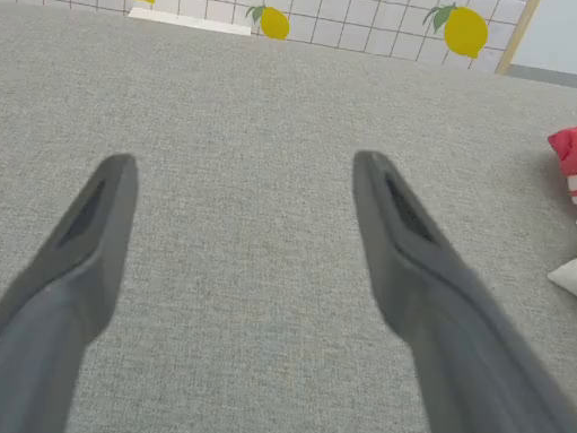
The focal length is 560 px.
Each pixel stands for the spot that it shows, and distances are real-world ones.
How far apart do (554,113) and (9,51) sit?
0.41m

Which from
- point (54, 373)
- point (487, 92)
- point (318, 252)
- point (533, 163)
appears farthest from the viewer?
point (487, 92)

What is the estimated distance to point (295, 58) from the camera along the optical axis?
43.1 cm

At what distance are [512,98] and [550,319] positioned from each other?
8.95 inches

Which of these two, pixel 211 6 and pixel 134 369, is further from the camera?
pixel 211 6

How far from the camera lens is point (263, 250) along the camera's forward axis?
0.27 meters

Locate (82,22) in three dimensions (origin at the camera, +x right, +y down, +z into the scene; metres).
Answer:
(-0.169, -0.160, 0.422)

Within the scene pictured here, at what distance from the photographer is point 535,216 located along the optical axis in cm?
32.9

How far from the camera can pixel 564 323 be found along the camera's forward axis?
0.910 ft

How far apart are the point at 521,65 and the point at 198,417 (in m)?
1.20

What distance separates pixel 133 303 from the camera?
0.23m

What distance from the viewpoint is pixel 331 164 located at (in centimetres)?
32.6

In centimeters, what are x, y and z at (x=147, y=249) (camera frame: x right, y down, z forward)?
(-6.6, 1.5, 25.5)

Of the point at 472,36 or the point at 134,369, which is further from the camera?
the point at 472,36

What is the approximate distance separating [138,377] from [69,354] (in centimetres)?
15.0

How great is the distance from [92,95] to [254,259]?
16.1 centimetres

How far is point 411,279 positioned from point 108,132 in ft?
0.86

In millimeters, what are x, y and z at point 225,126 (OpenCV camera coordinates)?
(-39, -56, 335)

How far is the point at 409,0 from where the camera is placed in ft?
3.05

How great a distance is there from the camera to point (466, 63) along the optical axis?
3.325 feet

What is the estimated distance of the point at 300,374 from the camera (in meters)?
0.23

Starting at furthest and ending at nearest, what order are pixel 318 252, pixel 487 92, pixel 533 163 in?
pixel 487 92
pixel 533 163
pixel 318 252

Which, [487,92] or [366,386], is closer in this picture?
[366,386]
